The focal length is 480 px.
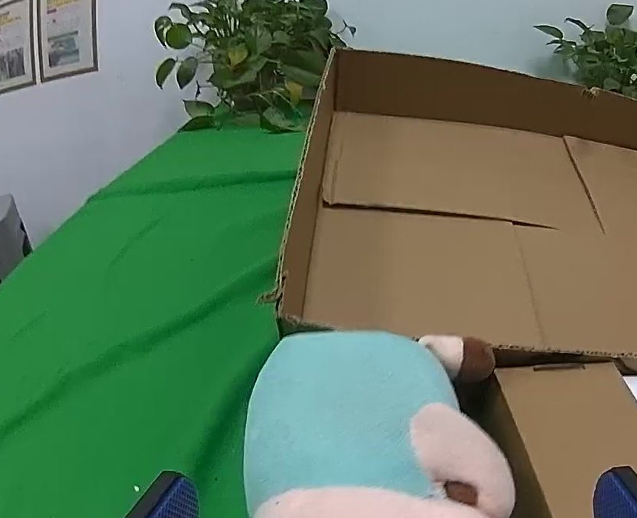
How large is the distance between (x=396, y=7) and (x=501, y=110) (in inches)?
33.46

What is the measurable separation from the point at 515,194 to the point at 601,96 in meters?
0.208

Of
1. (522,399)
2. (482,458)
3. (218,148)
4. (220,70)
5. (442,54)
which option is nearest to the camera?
(482,458)

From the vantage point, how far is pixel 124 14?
1.237 m

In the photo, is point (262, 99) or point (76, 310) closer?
point (76, 310)

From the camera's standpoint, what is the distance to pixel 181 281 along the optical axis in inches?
16.59

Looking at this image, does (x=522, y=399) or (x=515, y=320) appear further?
(x=515, y=320)

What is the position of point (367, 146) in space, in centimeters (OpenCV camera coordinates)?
(4.7, -11.6, 47.9)

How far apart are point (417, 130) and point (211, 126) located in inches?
25.40

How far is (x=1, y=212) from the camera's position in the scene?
50.27 inches

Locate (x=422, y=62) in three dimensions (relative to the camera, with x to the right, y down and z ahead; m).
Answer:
(0.107, -0.221, 0.491)

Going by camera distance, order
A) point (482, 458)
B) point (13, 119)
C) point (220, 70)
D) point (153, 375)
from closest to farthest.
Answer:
point (482, 458), point (153, 375), point (220, 70), point (13, 119)

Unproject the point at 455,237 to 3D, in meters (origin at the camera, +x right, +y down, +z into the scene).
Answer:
(0.113, -0.019, 0.385)

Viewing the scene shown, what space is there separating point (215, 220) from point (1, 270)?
1136 mm

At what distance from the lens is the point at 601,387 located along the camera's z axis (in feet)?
0.687

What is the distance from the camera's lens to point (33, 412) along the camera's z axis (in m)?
0.276

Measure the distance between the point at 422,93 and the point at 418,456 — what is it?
0.455 meters

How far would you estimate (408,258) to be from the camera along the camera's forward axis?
0.367 meters

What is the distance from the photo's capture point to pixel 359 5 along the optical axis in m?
1.192

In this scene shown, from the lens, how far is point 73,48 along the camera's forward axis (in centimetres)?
128.7

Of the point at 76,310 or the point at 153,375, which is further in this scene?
the point at 76,310

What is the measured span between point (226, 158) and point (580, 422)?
690 millimetres

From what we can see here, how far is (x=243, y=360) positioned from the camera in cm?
31.8
